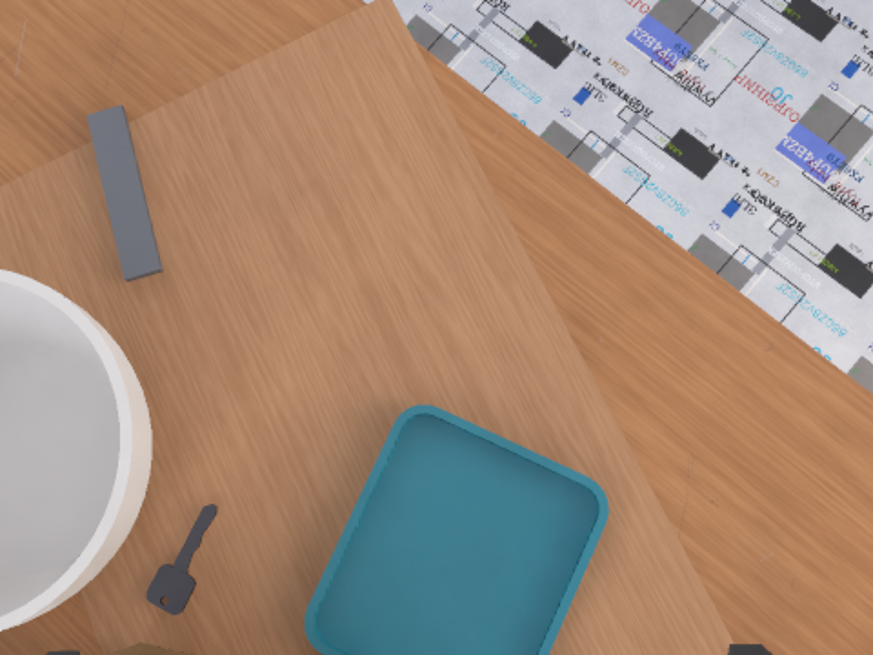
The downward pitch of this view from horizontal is 79 degrees.
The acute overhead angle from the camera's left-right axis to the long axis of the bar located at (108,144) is 74 degrees.
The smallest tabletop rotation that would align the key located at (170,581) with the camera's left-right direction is 64 degrees.
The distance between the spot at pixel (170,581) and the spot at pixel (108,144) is 21 cm.
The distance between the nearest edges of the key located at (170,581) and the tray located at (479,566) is 5 cm.
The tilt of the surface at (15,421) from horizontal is 0 degrees.
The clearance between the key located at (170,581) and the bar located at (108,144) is 11 cm.
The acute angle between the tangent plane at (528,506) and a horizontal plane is 0 degrees.
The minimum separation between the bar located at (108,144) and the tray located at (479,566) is 13 cm.
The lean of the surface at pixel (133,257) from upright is 90 degrees.
